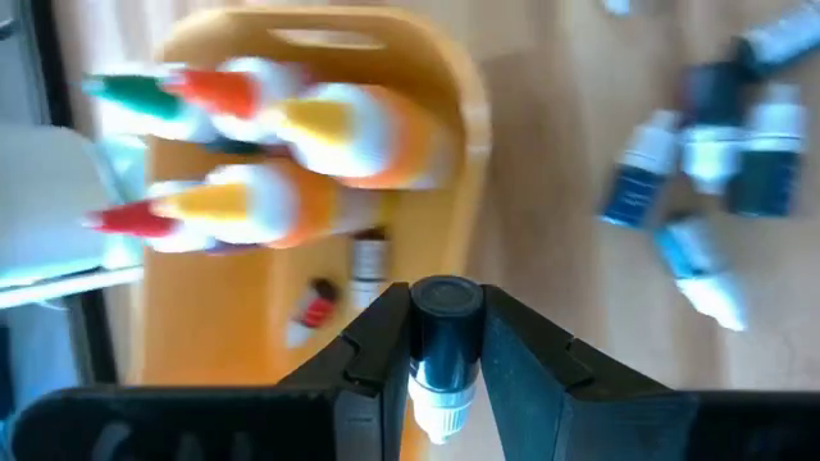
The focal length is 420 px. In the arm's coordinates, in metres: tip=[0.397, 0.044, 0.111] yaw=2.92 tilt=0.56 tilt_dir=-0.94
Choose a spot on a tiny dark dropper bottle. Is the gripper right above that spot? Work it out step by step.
Tiny dark dropper bottle: pixel (445, 336)
Where the gripper would land: (451, 306)
Error right in the picture ≈ 0.006 m
Error up in the picture ≈ -0.004 m
Picture right, in the arm's axes = (cos(yaw), sin(yaw)) = (cos(2.92), sin(2.92)) = (-0.976, 0.220)
Picture up, in the arm's axes = (-sin(yaw), cos(yaw)) = (-0.220, -0.976)
Move = error right × picture right + error up × picture up = 0.006 × (-0.976, 0.220) + (-0.004) × (-0.220, -0.976) = (-0.005, 0.005) m
New position = tip + move = (0.397, 0.044) + (-0.005, 0.005) = (0.392, 0.049) m
Distance to move = √((-0.005)² + 0.005²) = 0.007 m
Lined up (within 0.02 m)? 0.007 < 0.02, so yes
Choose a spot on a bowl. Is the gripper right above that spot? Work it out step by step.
Bowl: pixel (468, 117)
Where the gripper would land: (451, 306)
Error right in the picture ≈ -0.001 m
Error up in the picture ≈ 0.056 m
Picture right, in the arm's axes = (cos(yaw), sin(yaw)) = (cos(2.92), sin(2.92)) = (-0.976, 0.220)
Picture up, in the arm's axes = (-sin(yaw), cos(yaw)) = (-0.220, -0.976)
Move = error right × picture right + error up × picture up = -0.001 × (-0.976, 0.220) + 0.056 × (-0.220, -0.976) = (-0.011, -0.055) m
New position = tip + move = (0.397, 0.044) + (-0.011, -0.055) = (0.386, -0.011) m
Distance to move = √((-0.011)² + (-0.055)²) = 0.056 m
Lined up (within 0.02 m)? 0.056 ≥ 0.02, so no
